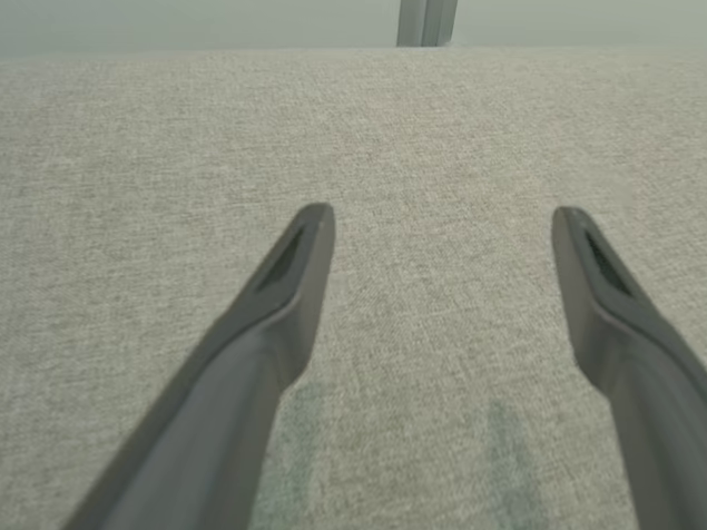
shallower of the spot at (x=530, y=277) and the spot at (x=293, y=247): the spot at (x=293, y=247)
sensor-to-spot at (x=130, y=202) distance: 0.18 metres
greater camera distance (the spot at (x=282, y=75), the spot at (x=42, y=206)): the spot at (x=282, y=75)
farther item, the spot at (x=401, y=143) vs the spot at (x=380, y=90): the spot at (x=380, y=90)
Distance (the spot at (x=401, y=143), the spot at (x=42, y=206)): 0.13 metres
